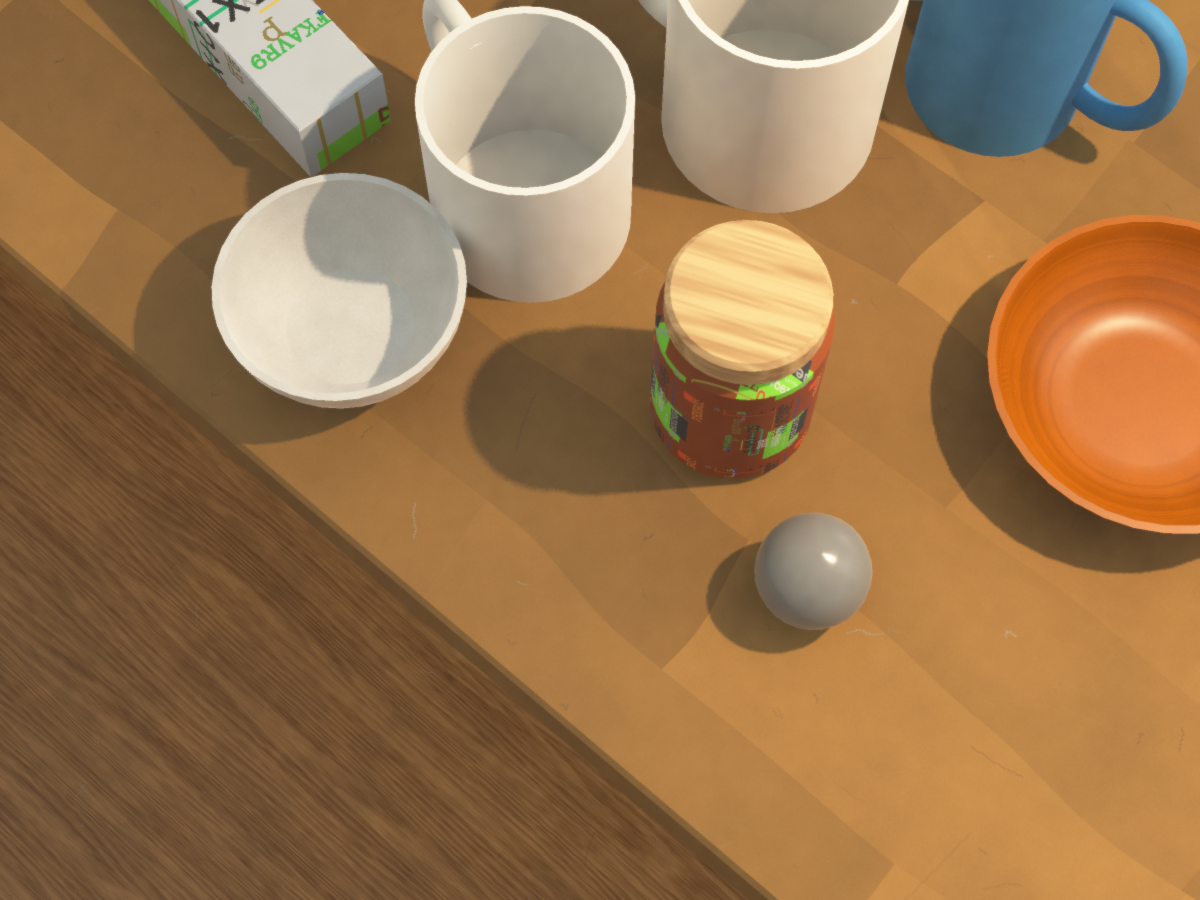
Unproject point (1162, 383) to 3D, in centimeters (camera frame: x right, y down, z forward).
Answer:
(21.9, -2.6, 75.8)

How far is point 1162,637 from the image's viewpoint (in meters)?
0.723

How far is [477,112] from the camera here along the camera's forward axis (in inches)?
30.53

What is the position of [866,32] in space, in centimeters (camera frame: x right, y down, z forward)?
(10.7, -16.8, 78.1)

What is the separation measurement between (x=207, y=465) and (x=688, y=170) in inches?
36.47

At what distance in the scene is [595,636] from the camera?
0.723 m

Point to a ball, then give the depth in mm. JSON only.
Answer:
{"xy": [813, 571], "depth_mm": 689}

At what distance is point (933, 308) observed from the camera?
2.541ft

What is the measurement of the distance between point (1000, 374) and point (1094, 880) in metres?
0.188

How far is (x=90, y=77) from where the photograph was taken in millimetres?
814

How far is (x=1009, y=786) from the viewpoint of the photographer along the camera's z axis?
702 mm

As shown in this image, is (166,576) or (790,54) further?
(166,576)

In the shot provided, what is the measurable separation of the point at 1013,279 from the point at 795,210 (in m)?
0.098

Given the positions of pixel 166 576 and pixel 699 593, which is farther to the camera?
pixel 166 576

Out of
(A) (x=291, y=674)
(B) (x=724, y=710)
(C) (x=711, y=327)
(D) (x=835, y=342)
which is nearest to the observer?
(C) (x=711, y=327)

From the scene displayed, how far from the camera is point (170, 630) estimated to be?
1577 mm

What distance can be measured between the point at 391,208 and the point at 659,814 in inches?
10.02

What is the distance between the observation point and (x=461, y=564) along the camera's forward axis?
73.3 centimetres
